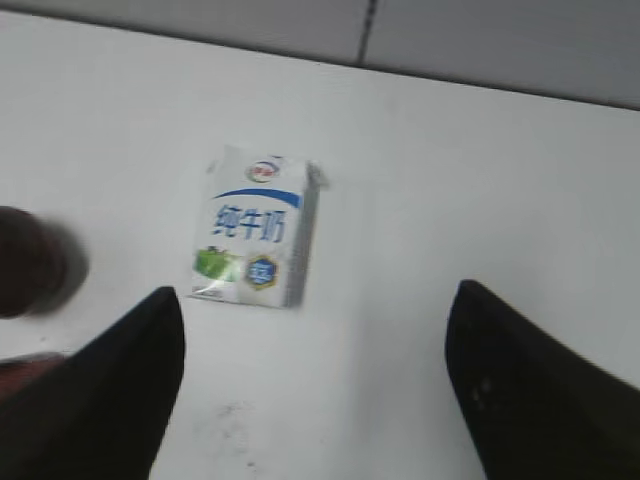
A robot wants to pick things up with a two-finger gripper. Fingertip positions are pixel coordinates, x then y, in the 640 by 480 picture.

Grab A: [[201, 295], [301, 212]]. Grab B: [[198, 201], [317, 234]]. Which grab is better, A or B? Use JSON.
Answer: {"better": "B", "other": "finger_hits_object"}

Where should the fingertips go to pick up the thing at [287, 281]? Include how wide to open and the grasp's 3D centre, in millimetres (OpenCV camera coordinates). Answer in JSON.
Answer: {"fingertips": [[194, 217], [320, 240]], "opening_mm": 90, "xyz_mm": [-46, 5, 345]}

